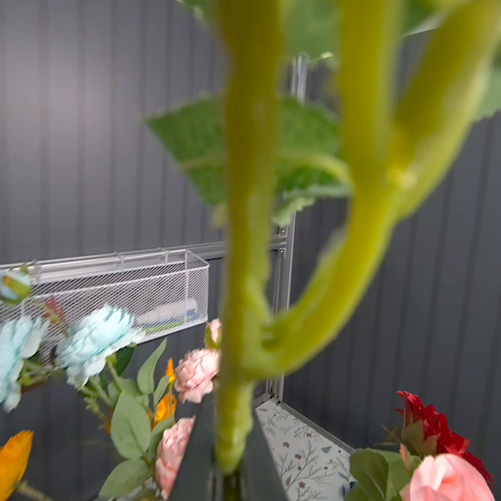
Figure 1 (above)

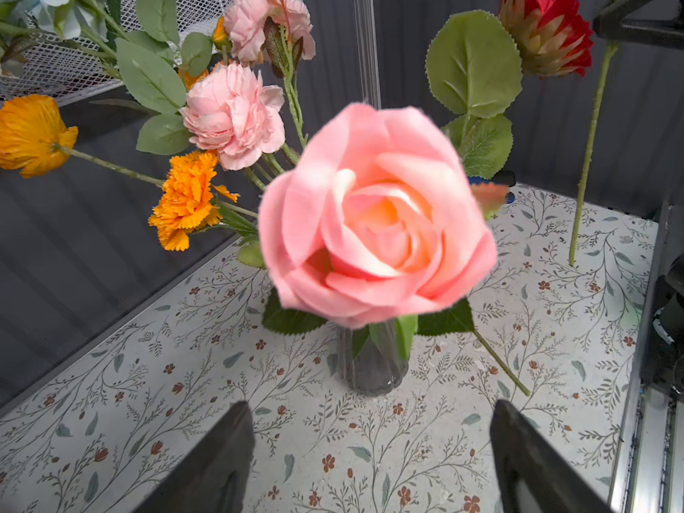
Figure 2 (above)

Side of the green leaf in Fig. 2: right.
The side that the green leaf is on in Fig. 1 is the left.
